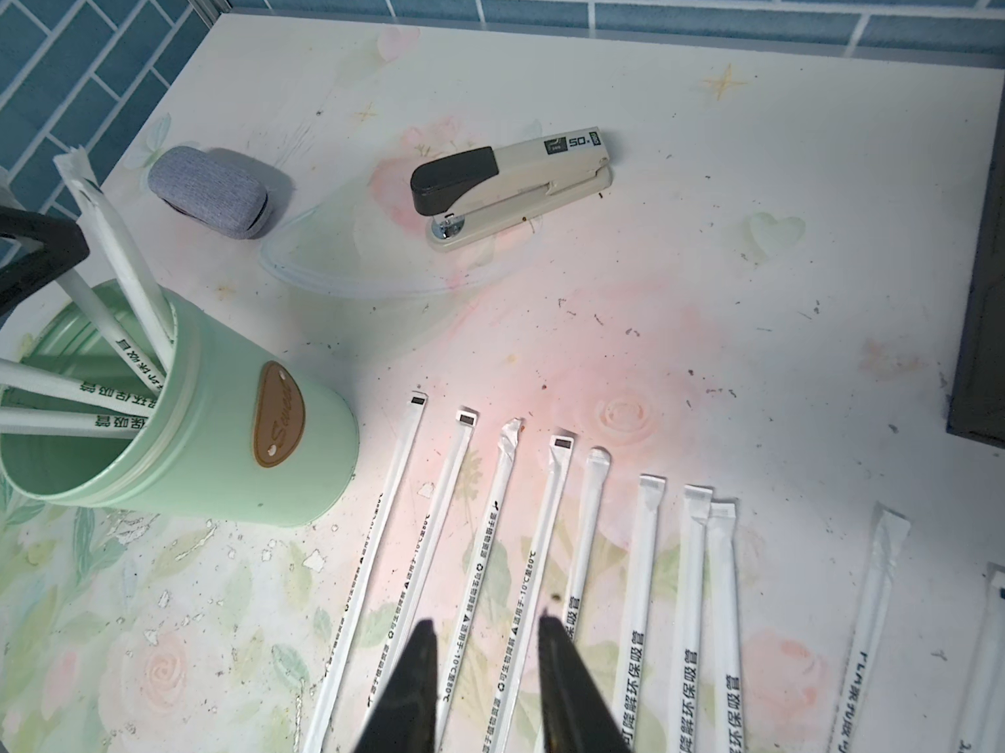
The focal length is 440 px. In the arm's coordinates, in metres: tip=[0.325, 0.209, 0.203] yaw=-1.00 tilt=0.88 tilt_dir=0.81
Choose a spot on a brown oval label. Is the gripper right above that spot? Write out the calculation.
Brown oval label: pixel (281, 415)
Going straight down, the gripper lands at: (564, 600)
Error right in the image ~ -0.146 m
Error up in the image ~ 0.091 m
Image right, in the arm's axes = (cos(yaw), sin(yaw)) = (cos(-1.00), sin(-1.00)) = (0.540, -0.841)
Image up, in the arm's axes = (-sin(yaw), cos(yaw)) = (0.841, 0.540)
Move = error right * image right + error up * image up = -0.146 * (0.540, -0.841) + 0.091 * (0.841, 0.540) = (-0.002, 0.172) m
Goal = tip + move = (0.325, 0.209) + (-0.002, 0.172) = (0.323, 0.381) m
Distance to move = sqrt((-0.002)**2 + 0.172**2) = 0.172 m
Lined up (within 0.02 m)? 0.172 >= 0.02, so no
